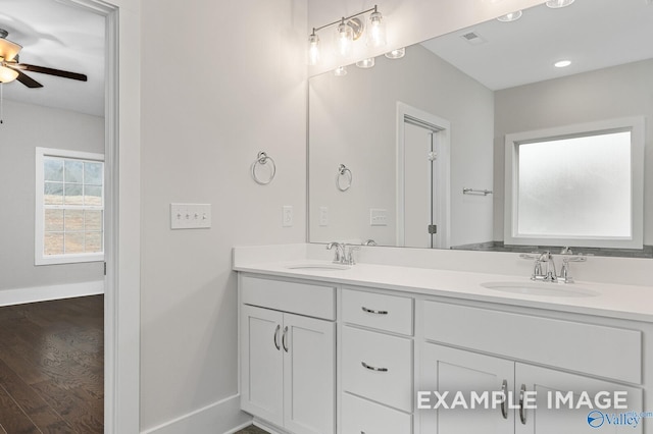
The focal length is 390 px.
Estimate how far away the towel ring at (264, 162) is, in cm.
224.8
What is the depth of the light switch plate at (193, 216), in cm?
189.8
